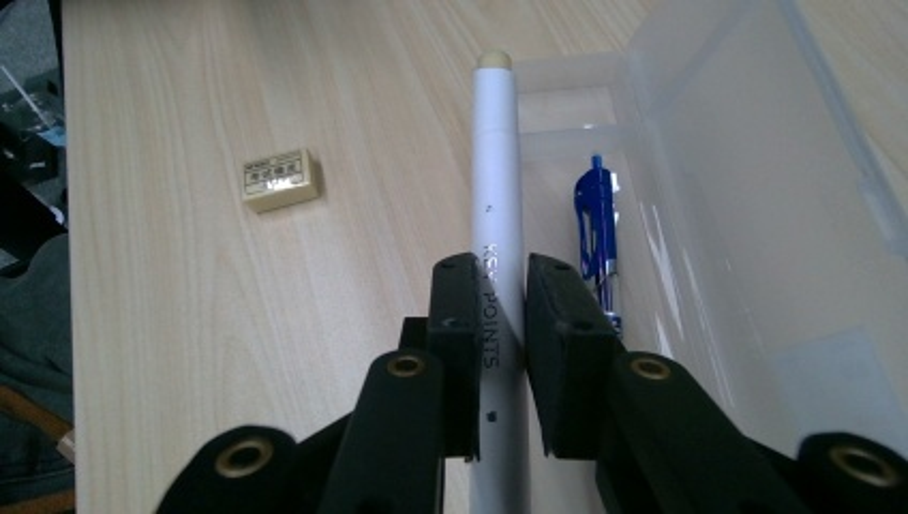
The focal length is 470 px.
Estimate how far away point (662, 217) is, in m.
0.204
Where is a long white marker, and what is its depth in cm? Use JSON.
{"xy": [500, 478], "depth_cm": 7.7}
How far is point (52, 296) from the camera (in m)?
0.306
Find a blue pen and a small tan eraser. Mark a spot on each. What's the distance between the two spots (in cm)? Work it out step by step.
Blue pen: pixel (594, 195), depth ≈ 19.8 cm
Small tan eraser: pixel (279, 176), depth ≈ 21.3 cm
Gap in the image plane ≈ 14.0 cm
Depth gap = 21.3 − 19.8 = 1.5 cm
Distance = √(gap in the image plane² + depth gap²) = √(14.0² + 1.5²) = 14.1 cm
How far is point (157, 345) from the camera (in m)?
0.199
